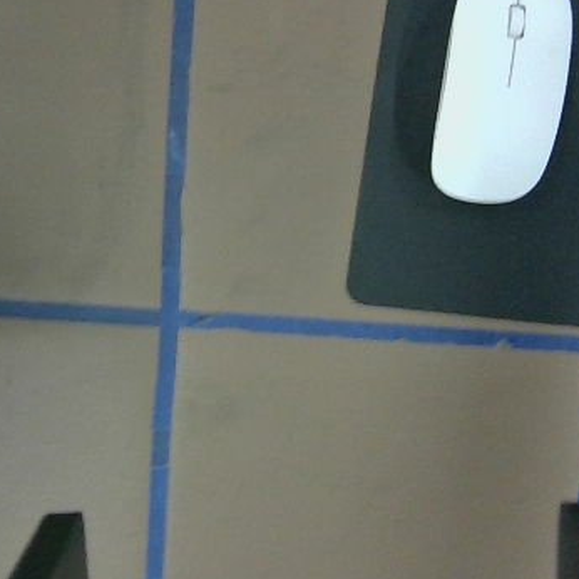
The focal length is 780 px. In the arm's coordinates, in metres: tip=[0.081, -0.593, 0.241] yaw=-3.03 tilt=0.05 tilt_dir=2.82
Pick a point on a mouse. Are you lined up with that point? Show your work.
Mouse: at (511, 32)
Spot straight below the gripper: (261, 295)
Gap right in the image ≈ 0.117 m
Gap up in the image ≈ 0.126 m
Image right, in the arm's axes = (cos(yaw), sin(yaw)) = (cos(-3.03), sin(-3.03)) = (-0.994, -0.111)
Image up, in the arm's axes = (-sin(yaw), cos(yaw)) = (0.111, -0.994)
Move = gap right × image right + gap up × image up = 0.117 × (-0.994, -0.111) + 0.126 × (0.111, -0.994) = (-0.102, -0.138) m
Target = tip + move = (0.081, -0.593) + (-0.102, -0.138) = (-0.021, -0.731) m
Length of the move = √((-0.102)² + (-0.138)²) = 0.172 m
Lined up (within 0.02 m)? 0.172 ≥ 0.02, so no
